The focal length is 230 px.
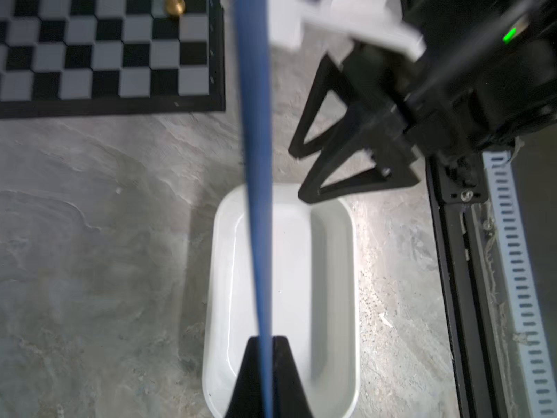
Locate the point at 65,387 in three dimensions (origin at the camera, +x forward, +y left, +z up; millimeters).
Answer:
(277, 268, -211)

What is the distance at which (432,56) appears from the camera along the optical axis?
0.127 m

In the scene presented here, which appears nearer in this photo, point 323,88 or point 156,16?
point 323,88

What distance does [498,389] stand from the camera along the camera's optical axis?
0.313 m

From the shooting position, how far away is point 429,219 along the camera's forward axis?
1.144 ft

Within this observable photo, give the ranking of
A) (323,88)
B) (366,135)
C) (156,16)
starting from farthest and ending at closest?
(156,16) → (323,88) → (366,135)

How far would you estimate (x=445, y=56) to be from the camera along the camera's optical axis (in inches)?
4.97

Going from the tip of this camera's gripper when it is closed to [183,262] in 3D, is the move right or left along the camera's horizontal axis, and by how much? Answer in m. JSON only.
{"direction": "left", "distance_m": 0.127}

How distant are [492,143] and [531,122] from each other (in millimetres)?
63

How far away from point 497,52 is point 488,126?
0.216 meters

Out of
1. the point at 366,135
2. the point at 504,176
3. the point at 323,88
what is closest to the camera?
the point at 366,135

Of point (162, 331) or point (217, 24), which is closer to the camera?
point (162, 331)

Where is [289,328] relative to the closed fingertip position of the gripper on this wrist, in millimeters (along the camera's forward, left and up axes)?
(212, -18, -95)

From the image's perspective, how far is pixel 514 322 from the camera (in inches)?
12.96

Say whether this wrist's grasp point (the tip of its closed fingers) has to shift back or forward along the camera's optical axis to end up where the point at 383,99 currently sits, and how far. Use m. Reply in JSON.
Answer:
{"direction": "forward", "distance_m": 0.037}

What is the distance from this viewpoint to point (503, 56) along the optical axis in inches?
5.23

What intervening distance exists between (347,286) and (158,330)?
0.247 m

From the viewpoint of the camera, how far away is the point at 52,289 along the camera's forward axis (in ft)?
0.970

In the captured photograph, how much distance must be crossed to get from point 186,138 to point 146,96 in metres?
0.069

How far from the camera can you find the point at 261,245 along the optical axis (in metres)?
0.077

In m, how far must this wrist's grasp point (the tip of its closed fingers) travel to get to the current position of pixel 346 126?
0.124

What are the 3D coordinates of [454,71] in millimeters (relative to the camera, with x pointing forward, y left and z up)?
(128, -91, 67)

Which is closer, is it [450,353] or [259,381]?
[259,381]

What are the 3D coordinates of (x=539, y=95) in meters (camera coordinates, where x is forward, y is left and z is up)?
(0.239, -0.248, 0.102)

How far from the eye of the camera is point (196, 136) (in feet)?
1.138

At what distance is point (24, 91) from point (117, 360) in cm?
35.3

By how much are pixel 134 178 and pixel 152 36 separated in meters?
0.189
